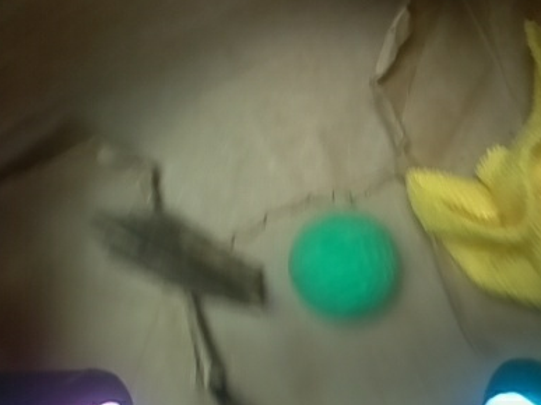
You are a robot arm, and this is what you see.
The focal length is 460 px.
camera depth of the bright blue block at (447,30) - bright blue block not found
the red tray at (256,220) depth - not visible
green ball pixel - (344,264)
distance camera to point (221,212) - 19.1 centimeters
